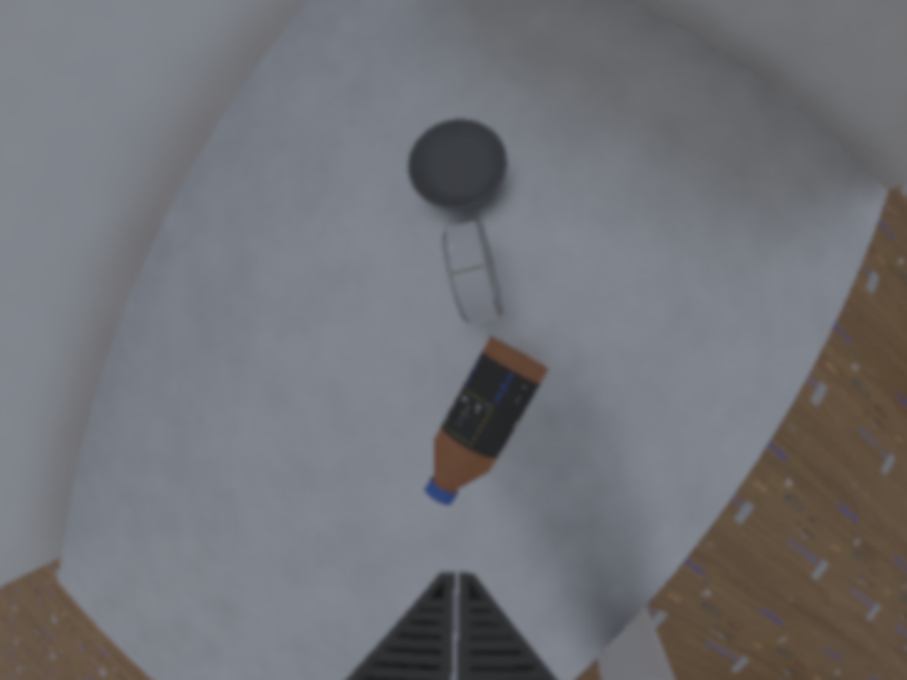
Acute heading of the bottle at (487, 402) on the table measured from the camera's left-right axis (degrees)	61
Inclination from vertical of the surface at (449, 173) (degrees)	89
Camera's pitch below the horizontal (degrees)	81
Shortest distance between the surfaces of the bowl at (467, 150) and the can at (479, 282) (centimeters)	2.5
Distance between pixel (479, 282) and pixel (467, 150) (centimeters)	16.5
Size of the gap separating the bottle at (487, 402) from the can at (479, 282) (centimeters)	1.4
